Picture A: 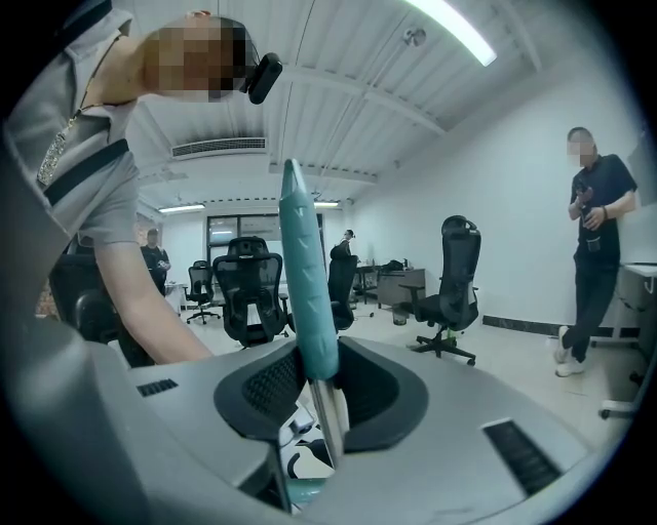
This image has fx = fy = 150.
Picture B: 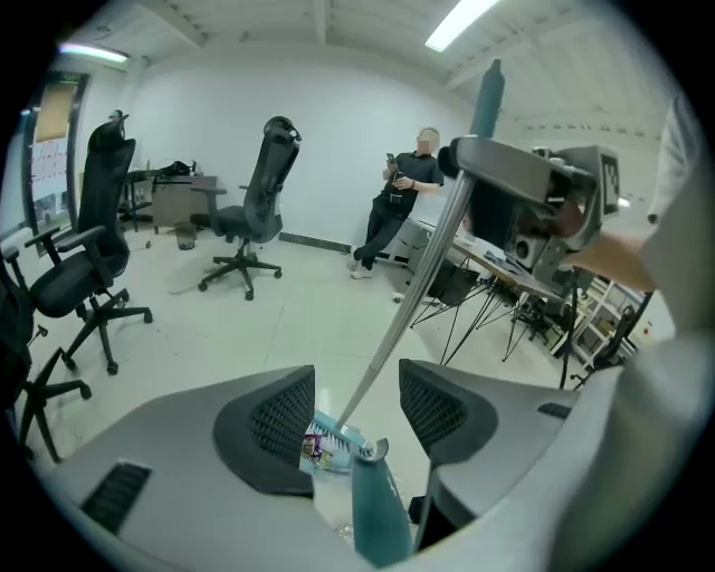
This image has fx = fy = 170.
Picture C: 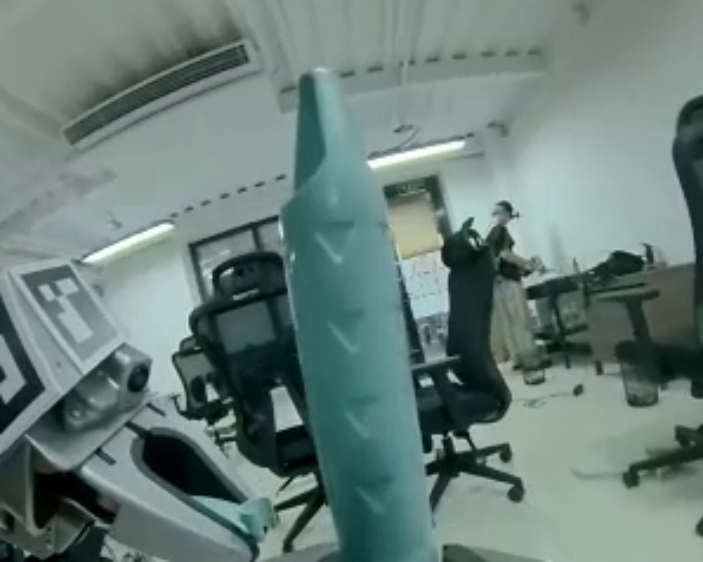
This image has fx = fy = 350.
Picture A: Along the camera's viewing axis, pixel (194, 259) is 330 cm out.
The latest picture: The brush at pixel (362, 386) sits 8 cm from the camera.
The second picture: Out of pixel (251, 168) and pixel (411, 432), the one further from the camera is pixel (251, 168).
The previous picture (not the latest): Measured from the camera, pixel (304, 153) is 163 cm away.
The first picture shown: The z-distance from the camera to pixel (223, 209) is 370 cm.
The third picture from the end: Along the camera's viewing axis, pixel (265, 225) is 421 cm out.
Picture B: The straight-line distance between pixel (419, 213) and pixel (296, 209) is 148 cm.
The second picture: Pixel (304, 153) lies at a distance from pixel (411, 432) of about 259 cm.
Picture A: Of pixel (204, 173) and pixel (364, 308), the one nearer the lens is pixel (204, 173).
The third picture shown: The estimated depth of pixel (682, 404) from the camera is 130 cm.
